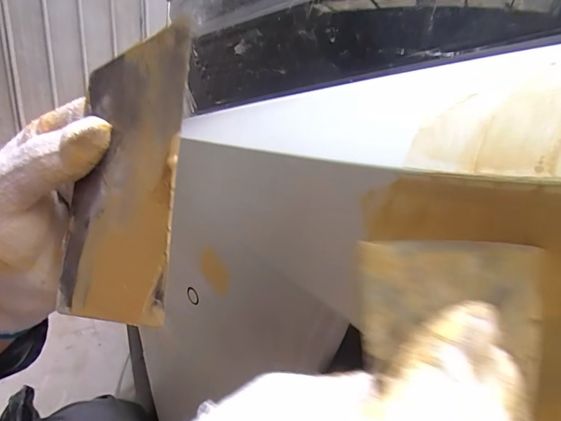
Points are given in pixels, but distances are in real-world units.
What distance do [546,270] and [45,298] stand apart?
251 millimetres

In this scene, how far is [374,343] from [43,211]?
18.0cm

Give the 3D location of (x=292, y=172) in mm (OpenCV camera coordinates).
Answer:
(7, -23, 227)

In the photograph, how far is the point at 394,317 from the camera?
0.427 feet

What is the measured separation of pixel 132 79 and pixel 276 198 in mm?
108

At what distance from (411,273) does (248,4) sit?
29.2cm

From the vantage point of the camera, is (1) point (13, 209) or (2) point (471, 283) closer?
(2) point (471, 283)

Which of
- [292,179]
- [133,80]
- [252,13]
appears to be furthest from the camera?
[252,13]

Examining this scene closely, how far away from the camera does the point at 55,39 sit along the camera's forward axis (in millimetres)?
2407

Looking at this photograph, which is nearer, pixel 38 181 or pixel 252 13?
pixel 38 181

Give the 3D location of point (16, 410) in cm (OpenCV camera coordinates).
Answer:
(-27.5, 20.8, 39.7)

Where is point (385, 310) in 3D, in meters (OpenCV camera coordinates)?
(0.035, 0.034, 0.128)

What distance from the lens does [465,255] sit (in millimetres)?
136

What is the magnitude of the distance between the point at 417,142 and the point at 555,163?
0.171ft

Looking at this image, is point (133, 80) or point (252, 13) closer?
point (133, 80)

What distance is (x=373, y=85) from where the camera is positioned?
23.1cm

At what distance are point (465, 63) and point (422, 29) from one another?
0.109 feet

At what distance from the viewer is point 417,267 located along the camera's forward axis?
0.130 meters

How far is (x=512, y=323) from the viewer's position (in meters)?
0.146

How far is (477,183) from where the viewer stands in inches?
5.87

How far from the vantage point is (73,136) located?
17.8 cm

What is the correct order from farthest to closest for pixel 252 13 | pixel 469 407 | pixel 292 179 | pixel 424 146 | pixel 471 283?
pixel 252 13, pixel 292 179, pixel 424 146, pixel 471 283, pixel 469 407

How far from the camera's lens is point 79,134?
17.8 cm
